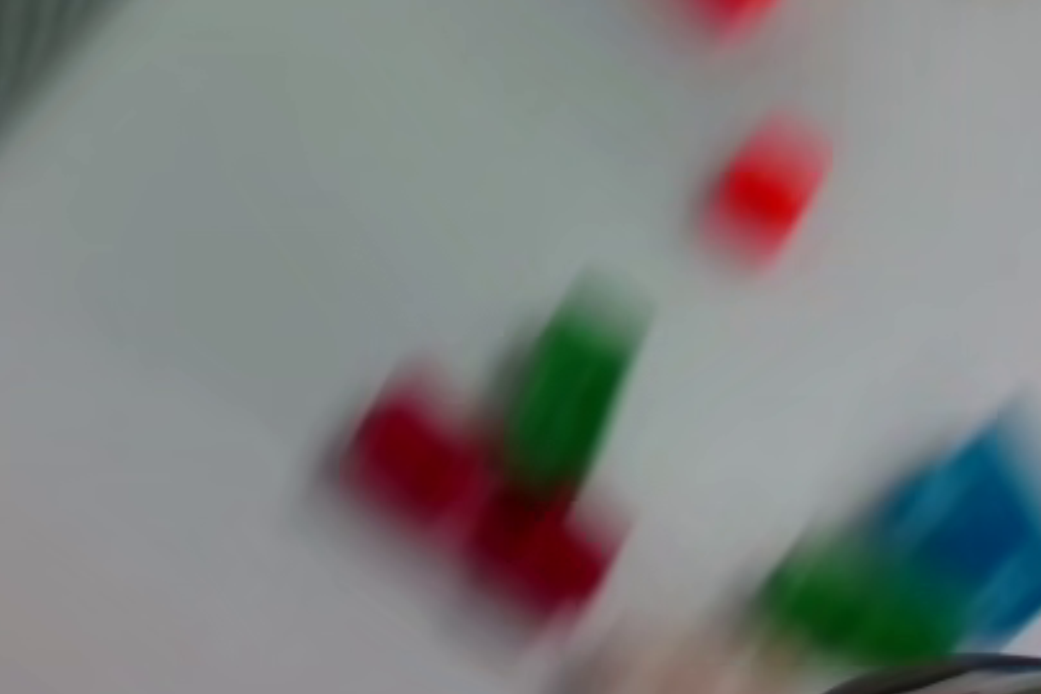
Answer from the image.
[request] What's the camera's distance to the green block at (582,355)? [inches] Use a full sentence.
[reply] The range from the camera to the green block at (582,355) is 11.2in.
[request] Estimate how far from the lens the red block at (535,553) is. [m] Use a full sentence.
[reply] Measured from the camera, the red block at (535,553) is 0.267m away.
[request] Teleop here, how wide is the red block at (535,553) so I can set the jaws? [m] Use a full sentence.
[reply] For the red block at (535,553), the width is 0.023m.
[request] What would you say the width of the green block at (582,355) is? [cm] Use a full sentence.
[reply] The green block at (582,355) measures 1.6cm across.
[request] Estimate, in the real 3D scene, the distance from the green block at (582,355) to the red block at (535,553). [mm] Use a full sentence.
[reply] As the crow flies, the green block at (582,355) to the red block at (535,553) is 37mm.
